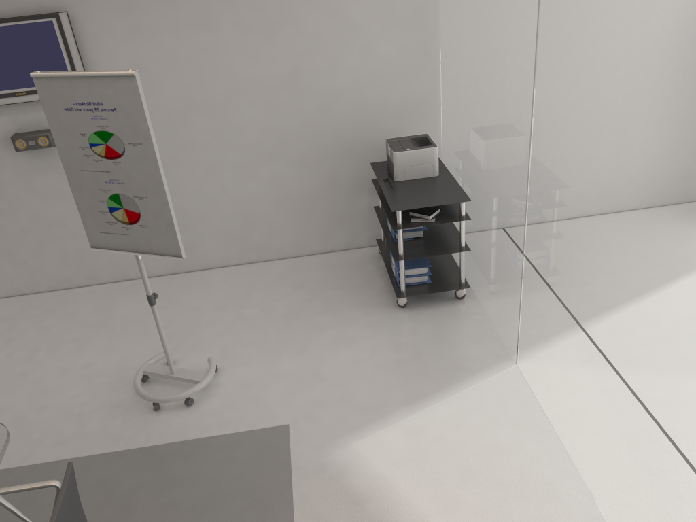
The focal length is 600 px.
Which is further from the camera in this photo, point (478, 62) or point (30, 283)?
point (30, 283)

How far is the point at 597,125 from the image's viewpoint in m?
2.48

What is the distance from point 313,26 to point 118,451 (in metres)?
3.26

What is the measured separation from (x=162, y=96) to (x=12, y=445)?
2674mm

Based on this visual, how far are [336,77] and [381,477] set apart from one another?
3.04m

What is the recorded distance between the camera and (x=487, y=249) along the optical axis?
13.9ft

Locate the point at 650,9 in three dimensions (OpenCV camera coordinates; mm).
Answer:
(1015, -846, 2025)

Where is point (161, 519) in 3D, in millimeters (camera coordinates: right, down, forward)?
(-979, 1357, 3163)

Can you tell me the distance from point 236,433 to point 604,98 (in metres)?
2.70

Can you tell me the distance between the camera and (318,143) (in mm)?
5012

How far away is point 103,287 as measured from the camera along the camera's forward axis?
5.35m

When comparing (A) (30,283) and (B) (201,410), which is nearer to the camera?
(B) (201,410)

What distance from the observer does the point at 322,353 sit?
13.9ft

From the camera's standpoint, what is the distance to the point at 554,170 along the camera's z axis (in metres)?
2.96

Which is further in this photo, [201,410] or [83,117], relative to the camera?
[201,410]

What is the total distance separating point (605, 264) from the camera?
2.58 m

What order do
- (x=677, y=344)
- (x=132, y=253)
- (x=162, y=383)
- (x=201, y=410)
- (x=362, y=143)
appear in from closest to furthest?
(x=677, y=344), (x=132, y=253), (x=201, y=410), (x=162, y=383), (x=362, y=143)

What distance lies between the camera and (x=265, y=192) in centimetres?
517

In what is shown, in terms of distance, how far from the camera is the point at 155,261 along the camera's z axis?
536 centimetres

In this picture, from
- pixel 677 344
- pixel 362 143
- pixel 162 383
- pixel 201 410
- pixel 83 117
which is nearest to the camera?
pixel 677 344

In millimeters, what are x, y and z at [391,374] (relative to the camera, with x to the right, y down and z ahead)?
(291, 751, 3998)

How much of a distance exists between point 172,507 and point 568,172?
2653 millimetres

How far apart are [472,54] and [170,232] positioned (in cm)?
225
